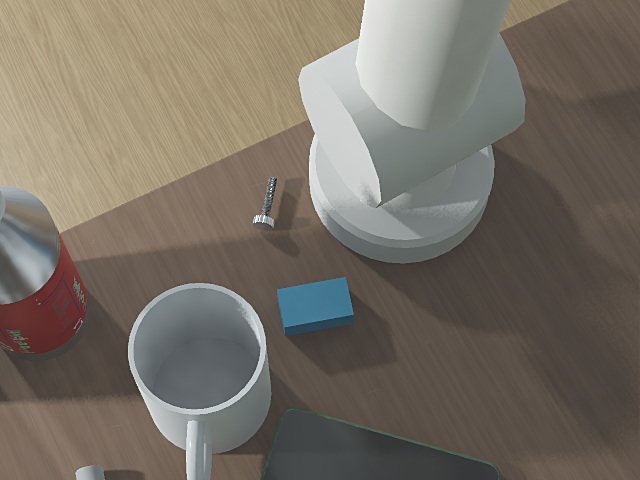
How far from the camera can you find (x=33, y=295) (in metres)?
0.73

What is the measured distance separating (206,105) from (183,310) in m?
0.85

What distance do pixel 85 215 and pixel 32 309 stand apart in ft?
2.61

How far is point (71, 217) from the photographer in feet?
5.00

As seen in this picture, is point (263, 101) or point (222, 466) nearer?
point (222, 466)

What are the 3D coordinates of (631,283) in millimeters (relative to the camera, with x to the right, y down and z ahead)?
(209, 29, 844)

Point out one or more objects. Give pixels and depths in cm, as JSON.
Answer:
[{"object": "bolt", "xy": [264, 217], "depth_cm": 84.6}]

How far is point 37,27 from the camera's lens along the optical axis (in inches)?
64.13

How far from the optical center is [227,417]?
0.73 metres

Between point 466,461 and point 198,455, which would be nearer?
point 198,455

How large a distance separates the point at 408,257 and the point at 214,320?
138 mm

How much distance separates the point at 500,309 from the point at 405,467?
12.7cm

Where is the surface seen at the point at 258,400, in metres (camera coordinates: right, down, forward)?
(-0.037, 0.096, 0.753)

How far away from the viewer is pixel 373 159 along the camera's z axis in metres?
0.71

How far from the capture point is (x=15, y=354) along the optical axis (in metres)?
0.81

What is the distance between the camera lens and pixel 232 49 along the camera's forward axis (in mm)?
1617

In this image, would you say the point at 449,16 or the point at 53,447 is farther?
the point at 53,447

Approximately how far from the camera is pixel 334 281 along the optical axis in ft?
2.71
